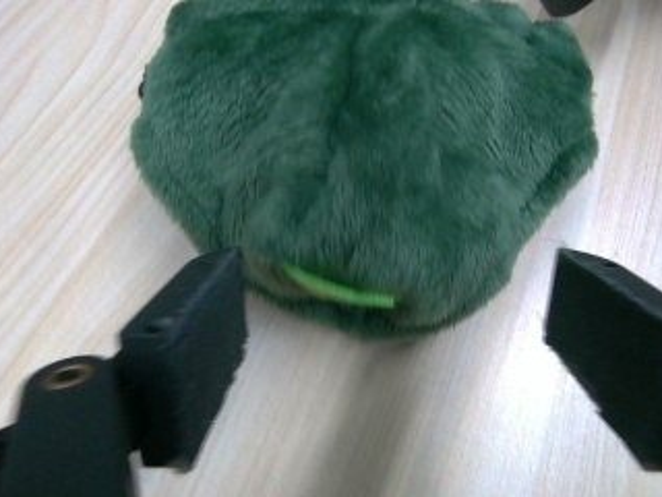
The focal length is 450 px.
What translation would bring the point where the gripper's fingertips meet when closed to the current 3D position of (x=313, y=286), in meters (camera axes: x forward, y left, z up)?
(0.014, 0.021, -0.003)

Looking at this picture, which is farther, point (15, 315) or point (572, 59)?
point (15, 315)

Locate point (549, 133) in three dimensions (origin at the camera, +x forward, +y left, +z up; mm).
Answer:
(131, -66, 35)

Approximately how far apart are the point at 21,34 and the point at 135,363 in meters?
0.245

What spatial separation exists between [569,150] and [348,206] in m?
0.073

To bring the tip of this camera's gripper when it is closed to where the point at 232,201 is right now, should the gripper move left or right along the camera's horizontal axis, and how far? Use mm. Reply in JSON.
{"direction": "left", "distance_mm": 44}

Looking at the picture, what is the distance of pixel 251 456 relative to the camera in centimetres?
15.1

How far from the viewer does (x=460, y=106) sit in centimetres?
12.4

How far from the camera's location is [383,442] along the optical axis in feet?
0.494

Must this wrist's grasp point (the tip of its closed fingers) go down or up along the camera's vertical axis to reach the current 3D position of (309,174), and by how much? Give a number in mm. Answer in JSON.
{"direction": "up", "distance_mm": 27}

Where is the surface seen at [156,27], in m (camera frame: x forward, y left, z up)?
(0.233, 0.089, 0.112)

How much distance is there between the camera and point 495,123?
0.412 feet

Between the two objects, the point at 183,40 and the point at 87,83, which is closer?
the point at 183,40

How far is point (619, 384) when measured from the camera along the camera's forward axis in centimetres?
7.6

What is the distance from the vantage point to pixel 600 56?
0.215 metres

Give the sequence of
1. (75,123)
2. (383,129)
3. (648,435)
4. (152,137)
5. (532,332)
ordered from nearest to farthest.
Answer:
(648,435)
(383,129)
(152,137)
(532,332)
(75,123)

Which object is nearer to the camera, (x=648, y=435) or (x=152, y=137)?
(x=648, y=435)

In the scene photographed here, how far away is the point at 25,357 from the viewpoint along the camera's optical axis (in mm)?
168

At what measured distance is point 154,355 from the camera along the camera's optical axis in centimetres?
6.7

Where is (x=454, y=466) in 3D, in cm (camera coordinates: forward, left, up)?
(14.6, -4.1, -7.3)

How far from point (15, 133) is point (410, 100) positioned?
0.186 m

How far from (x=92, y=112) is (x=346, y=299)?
162 millimetres

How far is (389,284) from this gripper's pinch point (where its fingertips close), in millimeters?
8

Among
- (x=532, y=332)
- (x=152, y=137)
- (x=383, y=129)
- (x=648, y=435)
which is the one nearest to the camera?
(x=648, y=435)

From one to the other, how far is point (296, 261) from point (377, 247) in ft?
0.072

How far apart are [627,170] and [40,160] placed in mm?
257

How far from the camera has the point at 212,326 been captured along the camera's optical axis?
81mm
